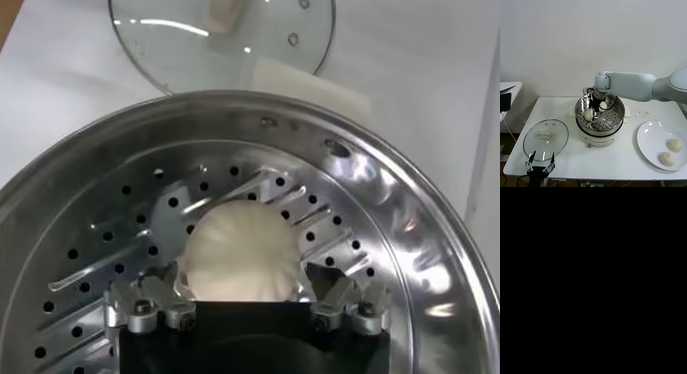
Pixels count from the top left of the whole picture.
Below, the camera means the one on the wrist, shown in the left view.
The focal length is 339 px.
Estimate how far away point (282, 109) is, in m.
0.188
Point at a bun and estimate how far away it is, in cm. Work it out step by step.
Pixel: (233, 262)
Opposite edges: (184, 251), (299, 251)
Apparent size = 299 - 184 = 115 px
Real size ≈ 7.3 cm
Depth = focal length × real size / apparent size = 339 × 7.3 / 115 = 21.5 cm
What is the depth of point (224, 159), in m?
0.248
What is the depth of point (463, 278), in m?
0.189
